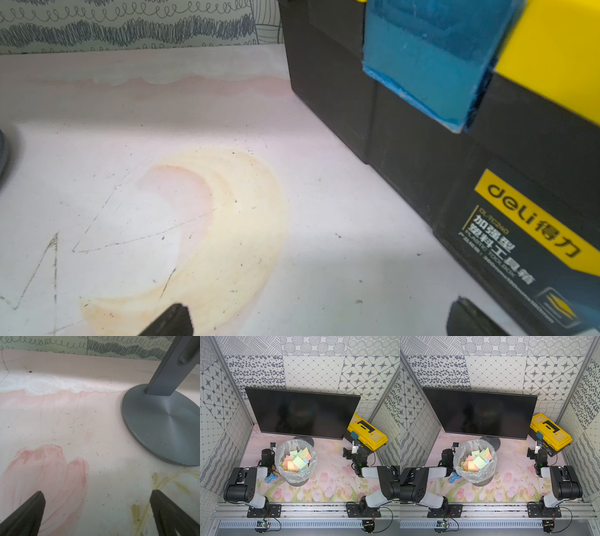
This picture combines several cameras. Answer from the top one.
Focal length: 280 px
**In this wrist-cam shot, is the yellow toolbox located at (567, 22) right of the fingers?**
Yes.

